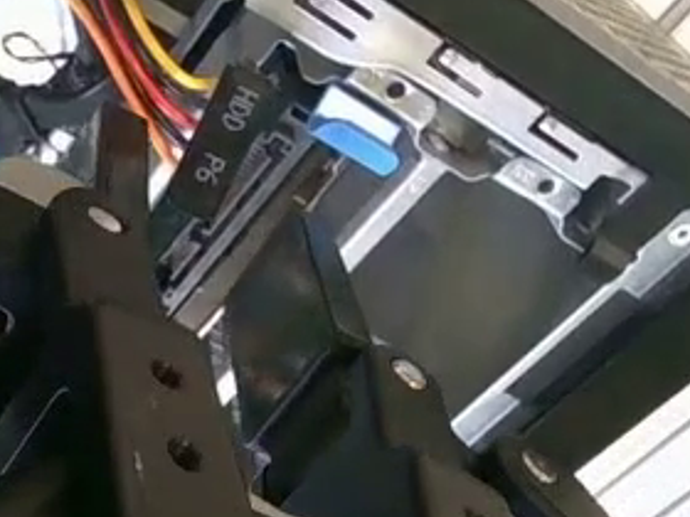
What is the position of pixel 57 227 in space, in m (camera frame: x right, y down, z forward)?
(-0.032, -0.003, 0.107)

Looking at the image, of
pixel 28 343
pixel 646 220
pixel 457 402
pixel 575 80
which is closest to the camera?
pixel 28 343

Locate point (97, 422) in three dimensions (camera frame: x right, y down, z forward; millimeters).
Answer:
(-20, 14, 79)

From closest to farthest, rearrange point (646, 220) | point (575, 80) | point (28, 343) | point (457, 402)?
point (28, 343), point (575, 80), point (646, 220), point (457, 402)

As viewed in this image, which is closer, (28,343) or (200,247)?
(28,343)

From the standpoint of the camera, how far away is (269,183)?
184mm

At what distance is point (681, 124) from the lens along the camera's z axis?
168mm

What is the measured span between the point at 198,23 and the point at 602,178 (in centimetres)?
7.9

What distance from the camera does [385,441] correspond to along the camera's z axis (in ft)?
0.351

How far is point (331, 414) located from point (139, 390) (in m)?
0.041

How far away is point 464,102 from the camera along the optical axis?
163mm

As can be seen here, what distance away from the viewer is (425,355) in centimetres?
24.5

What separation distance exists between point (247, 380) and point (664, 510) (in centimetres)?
43.7

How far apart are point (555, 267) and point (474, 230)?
4.9 centimetres

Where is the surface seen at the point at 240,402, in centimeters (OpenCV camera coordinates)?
(-1.5, 2.1, 14.1)

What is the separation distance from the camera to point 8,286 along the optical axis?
0.107 m

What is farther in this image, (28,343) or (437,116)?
(437,116)

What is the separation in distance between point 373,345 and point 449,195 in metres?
0.163

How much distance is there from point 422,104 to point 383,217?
1.09 inches

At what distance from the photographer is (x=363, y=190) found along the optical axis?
0.633ft

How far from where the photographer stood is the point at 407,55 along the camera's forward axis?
0.512 ft

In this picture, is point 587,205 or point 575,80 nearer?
point 575,80

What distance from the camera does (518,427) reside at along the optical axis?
0.211 m
